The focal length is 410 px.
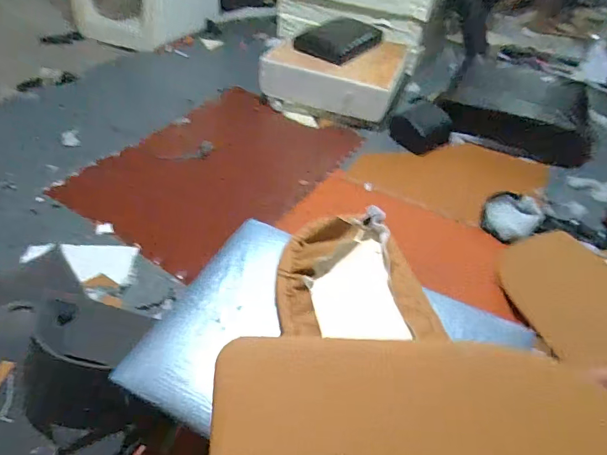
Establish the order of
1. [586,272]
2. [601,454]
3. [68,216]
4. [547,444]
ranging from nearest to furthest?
[601,454] < [547,444] < [586,272] < [68,216]

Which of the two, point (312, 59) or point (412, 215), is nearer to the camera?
point (412, 215)

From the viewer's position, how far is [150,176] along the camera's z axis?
56.85 inches

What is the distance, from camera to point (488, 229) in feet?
4.131

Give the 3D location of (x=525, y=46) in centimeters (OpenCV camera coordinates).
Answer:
(128.7, -105.0, 243.4)

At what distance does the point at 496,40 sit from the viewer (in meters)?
2.451

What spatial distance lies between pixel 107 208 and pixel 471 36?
6.995 feet

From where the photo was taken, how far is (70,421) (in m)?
0.708

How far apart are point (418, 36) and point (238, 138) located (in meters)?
1.002

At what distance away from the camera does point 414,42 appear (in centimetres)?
192.2

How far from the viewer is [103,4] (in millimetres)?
2236

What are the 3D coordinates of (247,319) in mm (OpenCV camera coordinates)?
(-92, 150, 669)

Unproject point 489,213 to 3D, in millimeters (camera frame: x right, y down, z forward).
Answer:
(566, -43, 1275)

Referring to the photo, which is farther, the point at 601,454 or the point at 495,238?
the point at 495,238

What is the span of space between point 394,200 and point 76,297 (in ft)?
3.147

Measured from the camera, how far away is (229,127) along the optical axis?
5.343 ft

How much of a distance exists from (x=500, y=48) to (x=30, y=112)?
7.910 feet

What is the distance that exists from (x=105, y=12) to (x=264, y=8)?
0.899 m

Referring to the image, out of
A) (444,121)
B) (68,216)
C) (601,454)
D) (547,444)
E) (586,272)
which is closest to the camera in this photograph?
(601,454)

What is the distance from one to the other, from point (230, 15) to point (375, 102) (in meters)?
1.309

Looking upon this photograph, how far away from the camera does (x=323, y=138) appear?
1.604 meters

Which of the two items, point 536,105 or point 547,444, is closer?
point 547,444

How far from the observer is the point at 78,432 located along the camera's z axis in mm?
697
